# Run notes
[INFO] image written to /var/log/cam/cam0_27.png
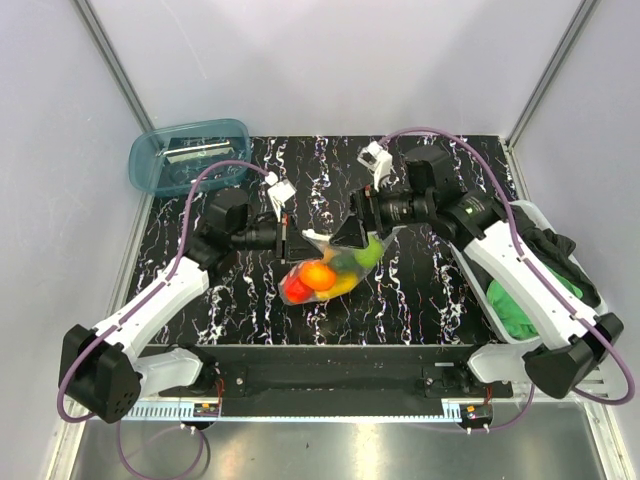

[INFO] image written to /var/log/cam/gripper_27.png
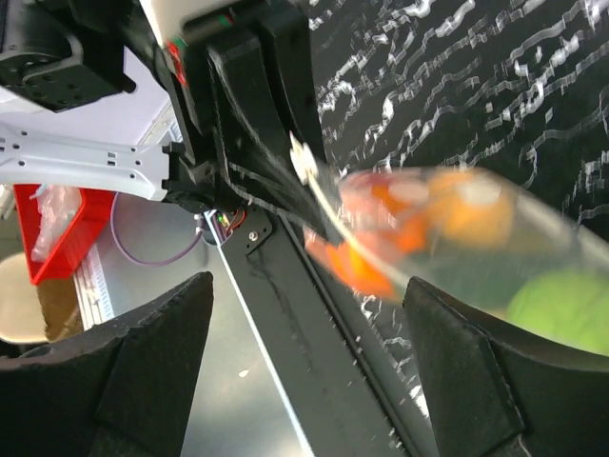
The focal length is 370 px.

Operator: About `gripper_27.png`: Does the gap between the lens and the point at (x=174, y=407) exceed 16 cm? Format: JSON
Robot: {"value": false}
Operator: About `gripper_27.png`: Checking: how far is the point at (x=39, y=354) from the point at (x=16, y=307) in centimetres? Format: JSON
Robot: {"value_cm": 155.0}
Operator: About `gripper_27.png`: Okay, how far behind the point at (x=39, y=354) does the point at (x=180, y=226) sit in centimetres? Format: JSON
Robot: {"value_cm": 62.2}
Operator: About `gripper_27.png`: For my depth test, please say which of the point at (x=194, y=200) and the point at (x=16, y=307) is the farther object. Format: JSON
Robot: {"value": "point at (x=16, y=307)"}
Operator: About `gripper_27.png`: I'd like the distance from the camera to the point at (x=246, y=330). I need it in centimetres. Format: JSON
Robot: {"value_cm": 56.8}
